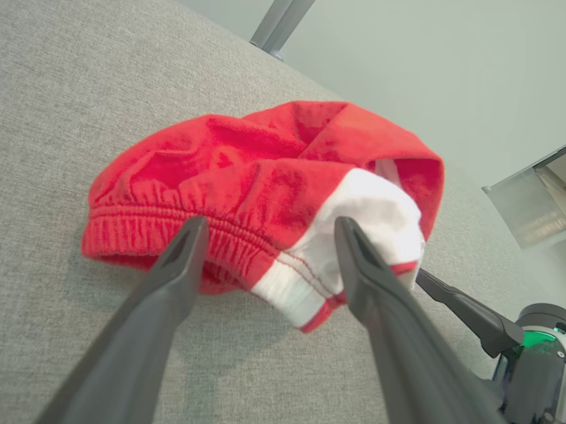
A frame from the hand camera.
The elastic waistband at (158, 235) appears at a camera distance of 11.3 cm.
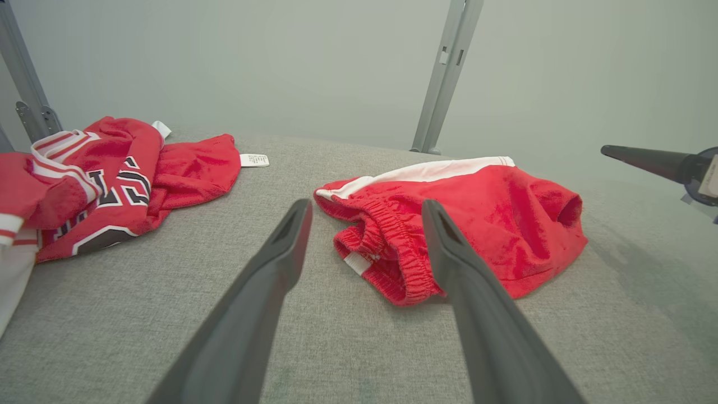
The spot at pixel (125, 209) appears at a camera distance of 19.6 cm.
